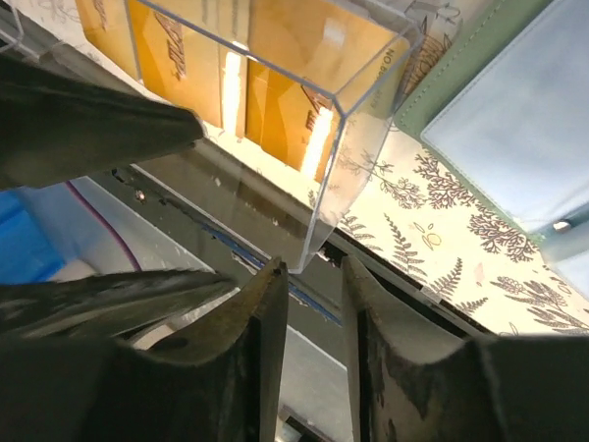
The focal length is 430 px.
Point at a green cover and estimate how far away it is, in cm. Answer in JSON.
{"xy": [446, 85], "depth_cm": 16.1}
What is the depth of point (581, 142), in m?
0.147
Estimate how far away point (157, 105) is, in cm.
12.8
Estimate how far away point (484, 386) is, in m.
0.035
